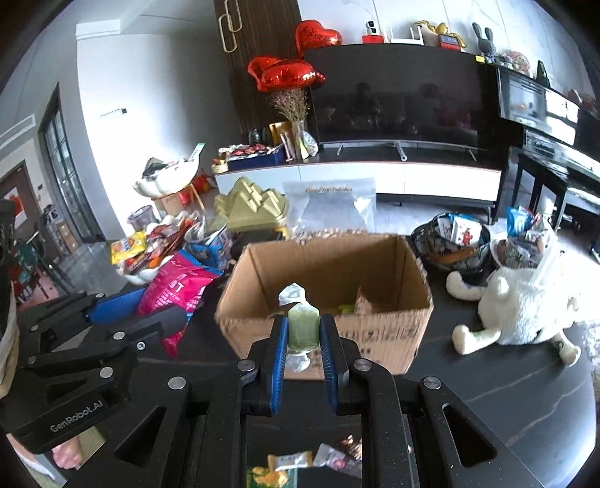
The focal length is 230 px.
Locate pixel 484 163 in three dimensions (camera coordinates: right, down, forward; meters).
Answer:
(1.159, -0.611, 1.049)

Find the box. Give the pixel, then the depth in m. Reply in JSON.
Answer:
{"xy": [375, 330], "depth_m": 0.217}

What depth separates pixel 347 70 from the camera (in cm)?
109.7

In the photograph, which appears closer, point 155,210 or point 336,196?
point 336,196

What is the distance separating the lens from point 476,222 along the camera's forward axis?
389 millimetres

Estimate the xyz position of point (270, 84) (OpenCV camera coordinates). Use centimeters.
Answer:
(-19.7, -101.8, 106.1)

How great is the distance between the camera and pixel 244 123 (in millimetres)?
1595

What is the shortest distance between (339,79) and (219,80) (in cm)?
268.1

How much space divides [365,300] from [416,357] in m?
0.13

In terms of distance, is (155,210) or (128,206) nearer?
(128,206)

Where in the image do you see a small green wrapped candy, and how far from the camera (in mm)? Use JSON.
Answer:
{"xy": [303, 327], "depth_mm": 120}

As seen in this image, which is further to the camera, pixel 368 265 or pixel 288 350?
pixel 368 265

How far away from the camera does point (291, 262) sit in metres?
0.36

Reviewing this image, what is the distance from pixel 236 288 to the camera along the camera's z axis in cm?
29.6

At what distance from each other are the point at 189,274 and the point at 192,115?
10.570 ft

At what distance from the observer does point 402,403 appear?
61 mm

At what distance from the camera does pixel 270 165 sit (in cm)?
140.4

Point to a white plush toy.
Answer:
(525, 308)

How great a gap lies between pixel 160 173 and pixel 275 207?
29.3 cm

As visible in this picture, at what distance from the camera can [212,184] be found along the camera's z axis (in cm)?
258.2
